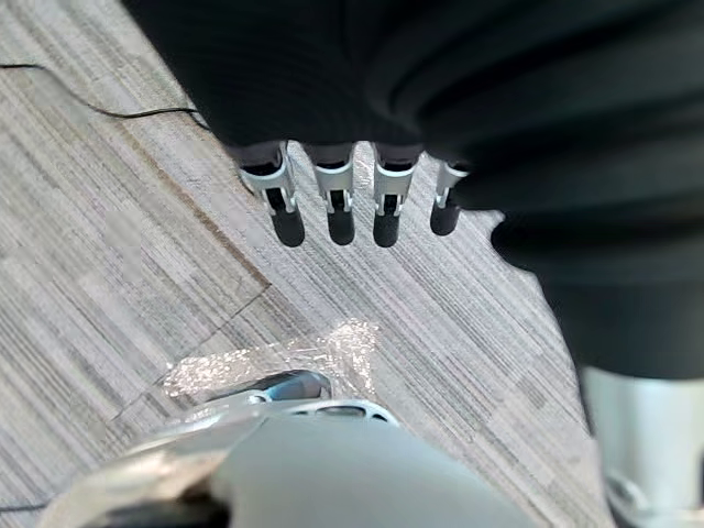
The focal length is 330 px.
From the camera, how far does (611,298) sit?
7.0 cm

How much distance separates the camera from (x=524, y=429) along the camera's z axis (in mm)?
617

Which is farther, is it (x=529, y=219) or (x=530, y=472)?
(x=530, y=472)

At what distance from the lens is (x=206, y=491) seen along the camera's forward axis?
11.5 cm

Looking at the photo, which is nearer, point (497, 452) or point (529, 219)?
point (529, 219)

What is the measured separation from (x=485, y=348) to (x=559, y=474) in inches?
10.81

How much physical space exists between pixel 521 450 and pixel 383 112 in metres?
0.709

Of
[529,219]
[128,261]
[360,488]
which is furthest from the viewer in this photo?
[128,261]

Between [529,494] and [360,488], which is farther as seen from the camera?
[529,494]

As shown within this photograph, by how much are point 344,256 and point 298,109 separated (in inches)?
20.71

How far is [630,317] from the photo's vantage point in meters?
0.071

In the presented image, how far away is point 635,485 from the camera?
0.086 m

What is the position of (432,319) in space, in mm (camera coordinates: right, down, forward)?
(130, 81, 608)

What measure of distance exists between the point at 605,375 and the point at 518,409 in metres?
0.626

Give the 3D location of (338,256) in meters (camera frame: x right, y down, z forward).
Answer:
(-0.042, -0.033, 0.597)

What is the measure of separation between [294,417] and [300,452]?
2.7 cm

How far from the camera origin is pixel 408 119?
0.063 metres

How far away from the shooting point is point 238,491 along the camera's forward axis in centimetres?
11.1

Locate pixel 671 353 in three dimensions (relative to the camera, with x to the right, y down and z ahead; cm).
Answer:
(6.7, 1.7, 7.2)

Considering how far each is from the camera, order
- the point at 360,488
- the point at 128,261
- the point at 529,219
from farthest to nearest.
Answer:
1. the point at 128,261
2. the point at 360,488
3. the point at 529,219

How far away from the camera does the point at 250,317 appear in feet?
1.883

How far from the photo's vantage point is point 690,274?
61 millimetres

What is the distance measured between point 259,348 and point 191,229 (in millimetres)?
238
